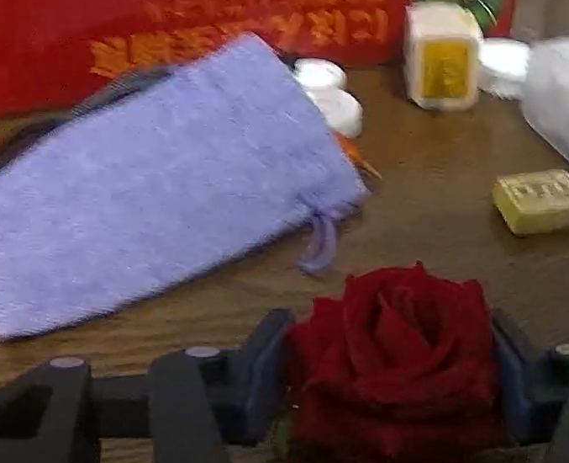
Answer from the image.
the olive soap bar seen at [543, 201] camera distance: 8.4 inches
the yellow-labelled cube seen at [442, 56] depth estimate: 10.8 inches
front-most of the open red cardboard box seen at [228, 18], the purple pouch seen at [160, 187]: the purple pouch
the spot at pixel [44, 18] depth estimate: 10.6 inches
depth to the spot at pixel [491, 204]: 9.1 inches
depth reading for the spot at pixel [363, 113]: 11.4 inches
